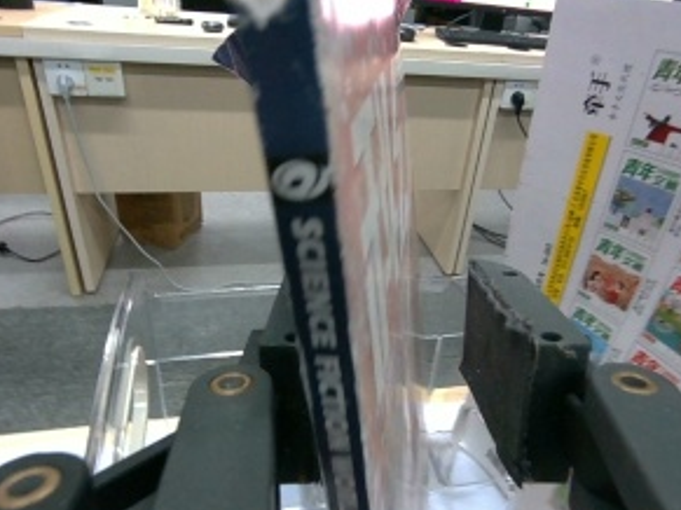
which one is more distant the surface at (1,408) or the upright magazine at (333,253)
The surface at (1,408)
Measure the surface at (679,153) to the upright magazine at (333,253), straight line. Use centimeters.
Approximately 18.1 centimetres
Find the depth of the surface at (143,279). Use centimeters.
Approximately 163.8 centimetres
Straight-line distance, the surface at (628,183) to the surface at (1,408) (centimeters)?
Approximately 134.2 centimetres
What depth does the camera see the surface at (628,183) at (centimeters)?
Approximately 19.4 centimetres
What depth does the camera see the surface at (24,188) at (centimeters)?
Approximately 135.5 centimetres
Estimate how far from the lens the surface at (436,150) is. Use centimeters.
Approximately 154.8 centimetres
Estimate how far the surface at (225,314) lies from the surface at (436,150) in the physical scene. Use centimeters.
Approximately 138.6 centimetres
